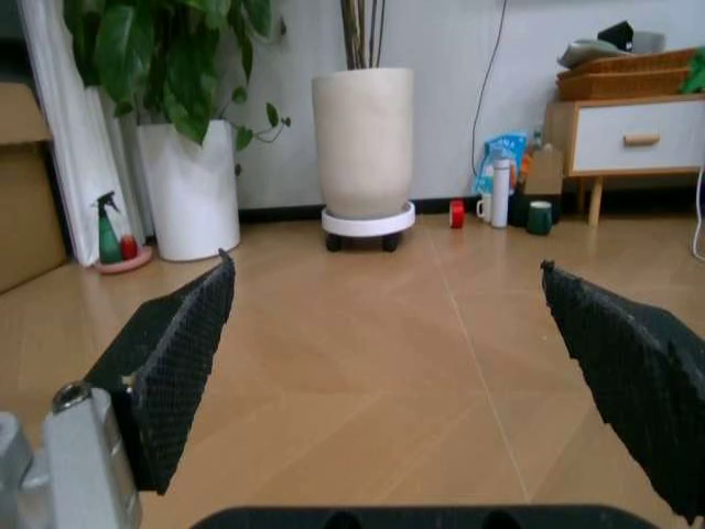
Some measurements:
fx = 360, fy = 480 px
> Please compare the spot at pixel (86, 324) and the spot at pixel (651, 507) and say which is nearer to the camera.
a) the spot at pixel (651, 507)
b) the spot at pixel (86, 324)
a
> I need to know which is nearer the camera, the spot at pixel (217, 66) or the spot at pixel (52, 257).
a) the spot at pixel (217, 66)
b) the spot at pixel (52, 257)
b
> depth of the spot at pixel (494, 174) relative to the spot at pixel (302, 486), how much more
a) 1.46 m
b) 1.02 m
c) 0.70 m
b
> Give me the range from the camera to the spot at pixel (210, 226).
a) 1.48 m
b) 3.25 m
c) 7.13 m
a
